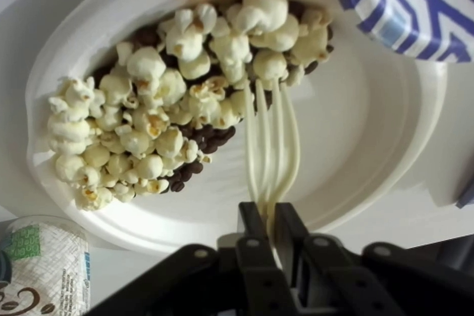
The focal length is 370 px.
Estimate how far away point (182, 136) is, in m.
0.189
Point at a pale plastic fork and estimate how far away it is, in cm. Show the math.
Location: (271, 144)
Opposite edges: (246, 160), (299, 159)
Span in the image = √((299 − 246)² + (160 − 159)²) = 53 px
Actual span ≈ 2.4 cm
Distance from the camera = focal length × actual span ÷ span in the image = 370 × 2.4 ÷ 53 = 16.8 cm
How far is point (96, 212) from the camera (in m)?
0.235
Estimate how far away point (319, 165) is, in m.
0.245
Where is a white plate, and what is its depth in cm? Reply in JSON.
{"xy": [367, 99], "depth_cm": 20.2}
